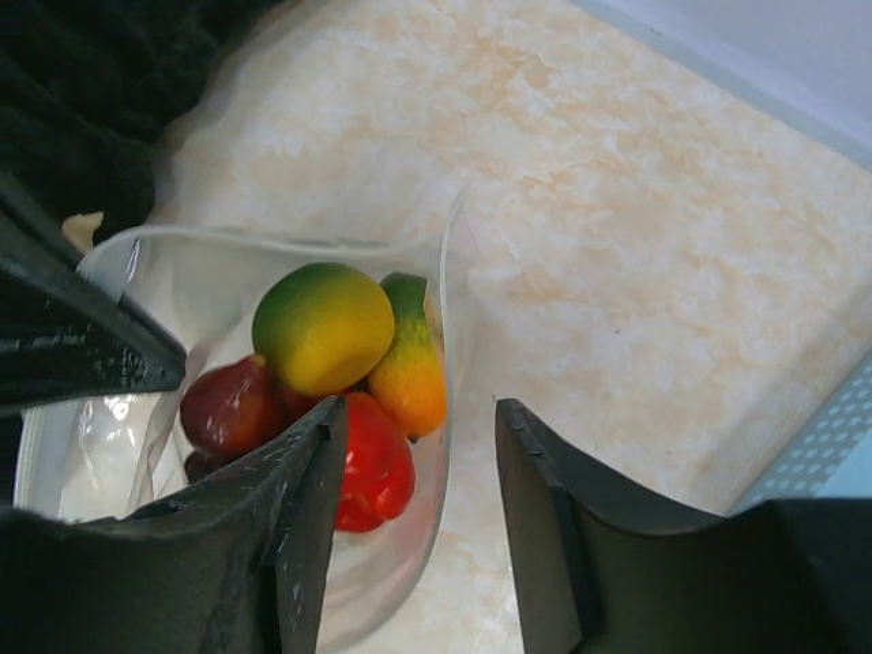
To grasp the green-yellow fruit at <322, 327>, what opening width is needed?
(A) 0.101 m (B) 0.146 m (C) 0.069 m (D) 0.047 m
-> C
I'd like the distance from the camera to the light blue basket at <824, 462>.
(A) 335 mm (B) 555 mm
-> A
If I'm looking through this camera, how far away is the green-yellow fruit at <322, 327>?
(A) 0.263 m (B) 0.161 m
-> A
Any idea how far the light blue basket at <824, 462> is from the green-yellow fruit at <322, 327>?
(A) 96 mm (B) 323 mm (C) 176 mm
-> B
